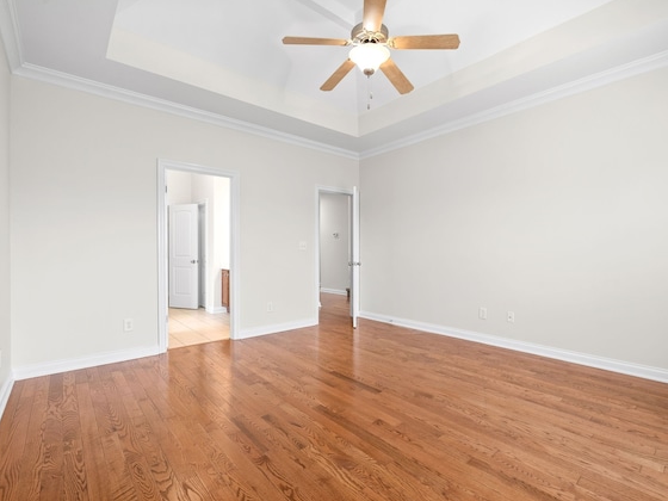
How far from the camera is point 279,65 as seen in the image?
12.7ft

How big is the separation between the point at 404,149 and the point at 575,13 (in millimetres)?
2486

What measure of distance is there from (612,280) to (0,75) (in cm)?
545

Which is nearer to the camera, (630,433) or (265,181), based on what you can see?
(630,433)

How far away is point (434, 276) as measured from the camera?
4686mm

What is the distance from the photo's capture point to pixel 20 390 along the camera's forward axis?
2862 mm

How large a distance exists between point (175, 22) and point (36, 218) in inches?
87.0

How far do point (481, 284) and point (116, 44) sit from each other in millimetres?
4524

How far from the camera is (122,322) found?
3.61 metres

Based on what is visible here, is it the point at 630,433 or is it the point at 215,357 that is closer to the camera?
the point at 630,433

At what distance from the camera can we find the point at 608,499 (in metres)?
1.56

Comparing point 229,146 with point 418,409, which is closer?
point 418,409

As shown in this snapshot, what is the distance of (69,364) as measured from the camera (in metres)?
3.32

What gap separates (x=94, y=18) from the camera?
2.55 m

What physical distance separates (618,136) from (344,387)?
135 inches

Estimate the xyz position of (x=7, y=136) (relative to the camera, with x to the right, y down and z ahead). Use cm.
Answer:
(-275, -96, 293)

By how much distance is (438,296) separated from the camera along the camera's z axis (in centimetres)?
464

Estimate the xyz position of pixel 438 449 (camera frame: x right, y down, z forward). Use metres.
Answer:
(0.62, 1.18, 1.98)

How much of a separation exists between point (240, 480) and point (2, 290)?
2453 mm

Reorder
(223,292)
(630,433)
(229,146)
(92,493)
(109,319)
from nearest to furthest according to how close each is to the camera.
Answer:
1. (92,493)
2. (630,433)
3. (109,319)
4. (229,146)
5. (223,292)

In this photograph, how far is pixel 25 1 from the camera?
7.81ft

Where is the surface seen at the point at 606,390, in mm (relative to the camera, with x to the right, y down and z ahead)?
(2274, 1168, 2747)

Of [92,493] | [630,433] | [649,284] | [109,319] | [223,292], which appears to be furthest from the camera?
[223,292]
